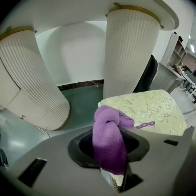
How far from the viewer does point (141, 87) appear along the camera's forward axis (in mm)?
684

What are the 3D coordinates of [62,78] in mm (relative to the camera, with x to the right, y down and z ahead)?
(-473, -248, 692)

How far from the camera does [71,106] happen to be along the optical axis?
65.5 centimetres

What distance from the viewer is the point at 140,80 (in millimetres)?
621

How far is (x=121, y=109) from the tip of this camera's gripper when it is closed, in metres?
0.051

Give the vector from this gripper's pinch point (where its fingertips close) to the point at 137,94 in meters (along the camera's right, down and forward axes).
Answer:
(0.111, -0.064, 0.060)

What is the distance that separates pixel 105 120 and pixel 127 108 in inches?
3.17

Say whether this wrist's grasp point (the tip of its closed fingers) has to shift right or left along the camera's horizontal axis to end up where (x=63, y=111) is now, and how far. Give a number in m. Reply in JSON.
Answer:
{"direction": "left", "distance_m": 0.344}

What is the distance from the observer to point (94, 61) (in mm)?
586

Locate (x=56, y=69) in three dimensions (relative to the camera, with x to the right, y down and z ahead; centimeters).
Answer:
(-49.9, -33.3, 57.9)

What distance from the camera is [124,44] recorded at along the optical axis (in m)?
0.176

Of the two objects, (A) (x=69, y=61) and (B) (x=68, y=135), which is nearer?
(B) (x=68, y=135)

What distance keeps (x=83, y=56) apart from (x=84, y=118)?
64.4 centimetres

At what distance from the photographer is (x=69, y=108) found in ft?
1.990

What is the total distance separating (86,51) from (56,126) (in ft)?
2.553

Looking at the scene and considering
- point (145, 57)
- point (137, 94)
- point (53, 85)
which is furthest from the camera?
point (53, 85)

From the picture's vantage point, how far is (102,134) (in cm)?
7.9

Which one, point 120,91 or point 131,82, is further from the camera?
point 120,91

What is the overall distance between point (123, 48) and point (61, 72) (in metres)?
0.717

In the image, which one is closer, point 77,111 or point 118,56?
point 118,56

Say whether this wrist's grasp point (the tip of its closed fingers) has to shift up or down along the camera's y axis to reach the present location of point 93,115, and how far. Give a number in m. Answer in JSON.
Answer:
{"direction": "down", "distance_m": 0.125}

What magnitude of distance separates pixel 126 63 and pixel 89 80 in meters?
0.598

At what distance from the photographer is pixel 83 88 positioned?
0.820 metres

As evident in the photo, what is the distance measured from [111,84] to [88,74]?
44.4cm

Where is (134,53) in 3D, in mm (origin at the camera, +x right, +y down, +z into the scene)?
(161, -209, 195)

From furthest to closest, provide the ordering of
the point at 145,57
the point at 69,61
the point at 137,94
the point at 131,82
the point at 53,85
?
the point at 69,61 → the point at 53,85 → the point at 131,82 → the point at 145,57 → the point at 137,94

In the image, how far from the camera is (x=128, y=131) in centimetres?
7.1
